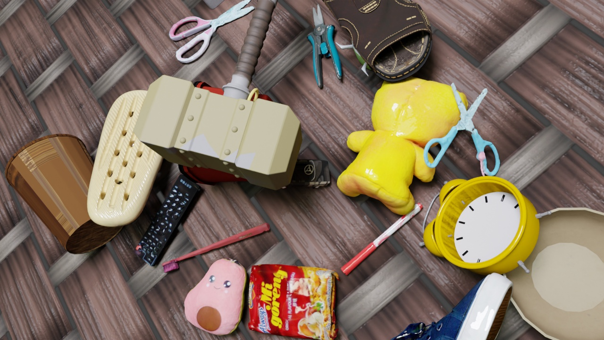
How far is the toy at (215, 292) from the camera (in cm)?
63.1
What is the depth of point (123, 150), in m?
0.681
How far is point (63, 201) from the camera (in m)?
0.658
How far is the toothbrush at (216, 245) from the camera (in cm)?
67.1
